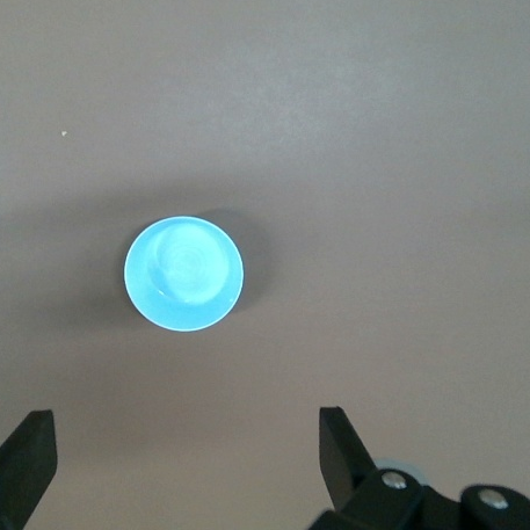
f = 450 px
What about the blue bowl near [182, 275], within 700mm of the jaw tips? Yep
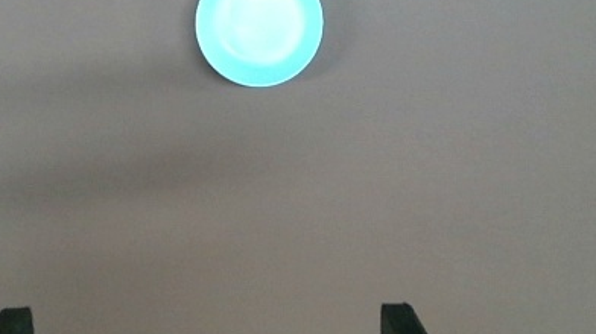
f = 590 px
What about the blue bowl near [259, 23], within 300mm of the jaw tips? Nope
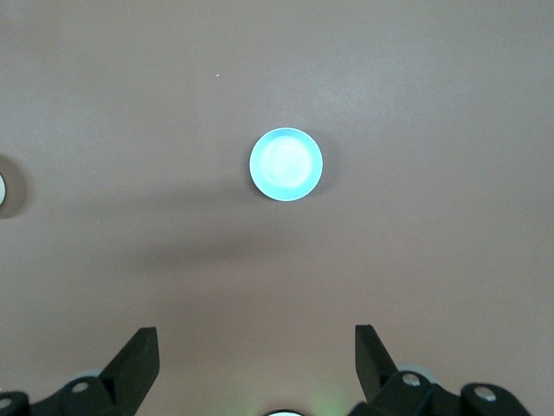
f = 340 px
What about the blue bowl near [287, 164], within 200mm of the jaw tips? Nope
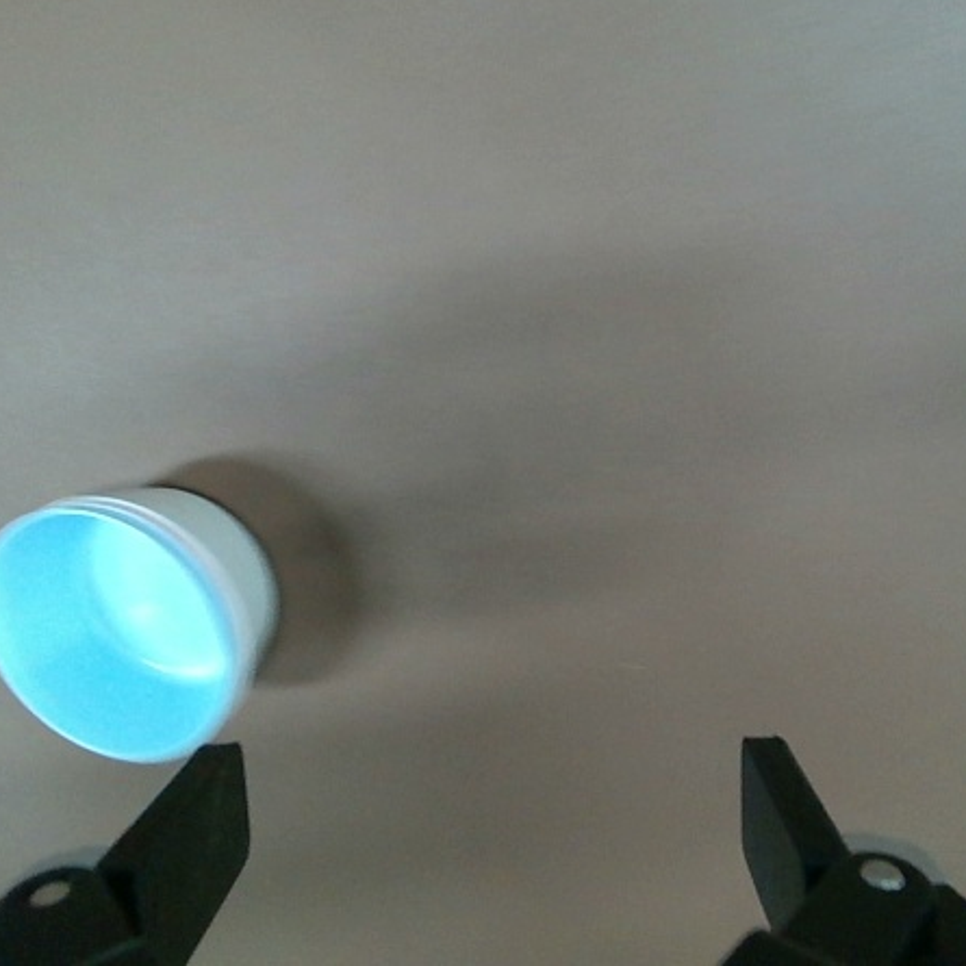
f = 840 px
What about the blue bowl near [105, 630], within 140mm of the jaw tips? Nope
